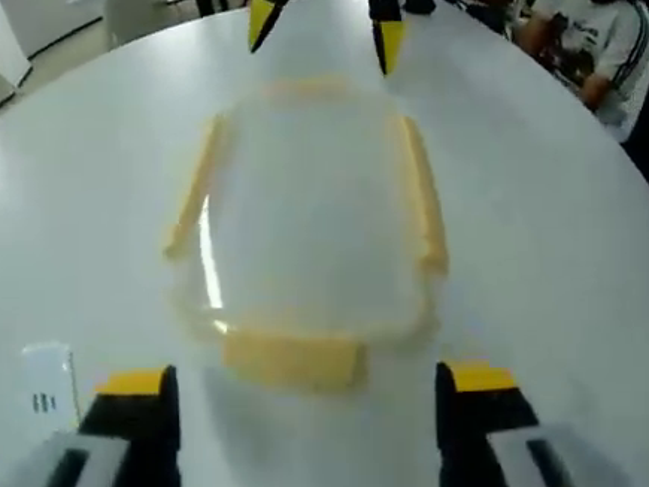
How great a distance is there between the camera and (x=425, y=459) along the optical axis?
12.5cm

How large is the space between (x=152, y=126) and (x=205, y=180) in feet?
0.326

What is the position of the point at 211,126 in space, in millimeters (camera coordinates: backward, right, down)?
(-235, -93, -96)

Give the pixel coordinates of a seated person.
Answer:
[597,30]

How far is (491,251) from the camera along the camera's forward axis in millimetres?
181

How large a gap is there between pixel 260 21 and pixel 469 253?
23.4cm

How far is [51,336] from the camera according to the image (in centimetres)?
14.6

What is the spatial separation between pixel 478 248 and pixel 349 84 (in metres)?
0.185

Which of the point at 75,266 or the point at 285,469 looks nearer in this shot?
the point at 285,469

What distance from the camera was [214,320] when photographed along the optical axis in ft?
0.526

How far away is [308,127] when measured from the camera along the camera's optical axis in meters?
0.232

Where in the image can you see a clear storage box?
(306, 217)

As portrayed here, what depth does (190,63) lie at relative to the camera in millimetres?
294

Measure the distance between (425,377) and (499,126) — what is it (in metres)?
0.225

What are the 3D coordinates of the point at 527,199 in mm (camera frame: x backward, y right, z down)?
(-202, 156, -30)

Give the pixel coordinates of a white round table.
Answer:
(45, 224)

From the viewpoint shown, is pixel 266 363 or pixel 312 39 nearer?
pixel 266 363

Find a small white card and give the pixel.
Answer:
[48, 386]

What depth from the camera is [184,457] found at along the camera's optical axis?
0.123 m

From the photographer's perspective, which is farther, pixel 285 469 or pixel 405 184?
pixel 405 184

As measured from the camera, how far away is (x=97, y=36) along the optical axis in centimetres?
227.6
